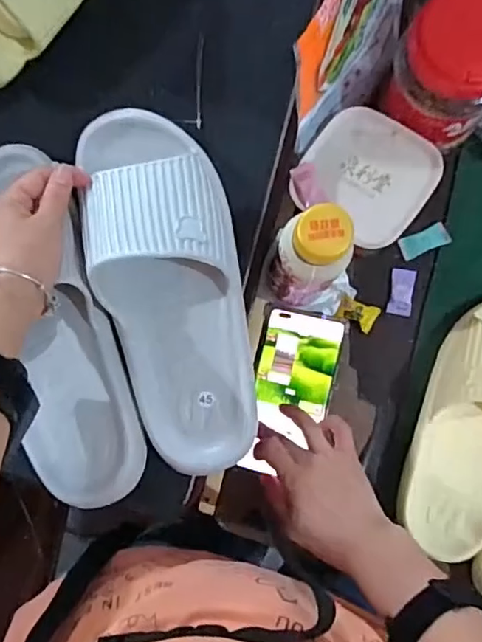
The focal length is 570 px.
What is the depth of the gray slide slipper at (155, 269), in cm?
43.2
